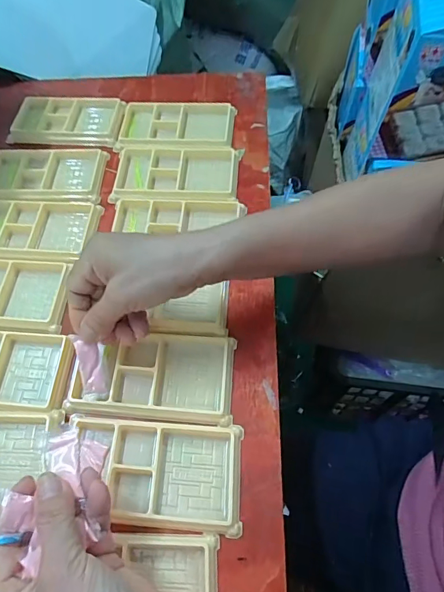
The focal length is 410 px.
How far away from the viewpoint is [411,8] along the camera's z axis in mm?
473

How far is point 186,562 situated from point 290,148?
96.6 cm

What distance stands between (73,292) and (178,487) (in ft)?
0.560

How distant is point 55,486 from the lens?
215 millimetres

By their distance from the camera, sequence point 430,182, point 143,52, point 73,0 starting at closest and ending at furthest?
1. point 430,182
2. point 73,0
3. point 143,52

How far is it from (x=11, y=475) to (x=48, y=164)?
36.0 centimetres

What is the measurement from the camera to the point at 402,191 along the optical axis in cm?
33.3

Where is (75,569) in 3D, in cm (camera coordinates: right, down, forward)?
(-7.2, 13.5, 17.5)

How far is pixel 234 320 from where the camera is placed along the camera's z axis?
37.1 centimetres

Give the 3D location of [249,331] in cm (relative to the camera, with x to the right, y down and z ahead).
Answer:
(2.3, 3.4, 36.6)

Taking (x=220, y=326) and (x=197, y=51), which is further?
(x=197, y=51)

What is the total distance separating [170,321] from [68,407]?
0.115m

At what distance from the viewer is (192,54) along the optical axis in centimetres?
112.3

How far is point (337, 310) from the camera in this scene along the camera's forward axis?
2.371ft

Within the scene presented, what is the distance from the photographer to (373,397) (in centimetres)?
85.6

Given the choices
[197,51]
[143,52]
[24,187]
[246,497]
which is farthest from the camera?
[197,51]

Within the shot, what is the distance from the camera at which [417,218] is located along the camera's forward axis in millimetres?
332

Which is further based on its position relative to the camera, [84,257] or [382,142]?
[382,142]

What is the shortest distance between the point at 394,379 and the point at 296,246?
597mm

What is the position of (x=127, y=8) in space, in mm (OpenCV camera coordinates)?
(-138, -395, 624)

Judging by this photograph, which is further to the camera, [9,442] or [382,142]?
[382,142]

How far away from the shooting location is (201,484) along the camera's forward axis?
0.289 metres

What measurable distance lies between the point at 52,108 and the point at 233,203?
0.949 ft
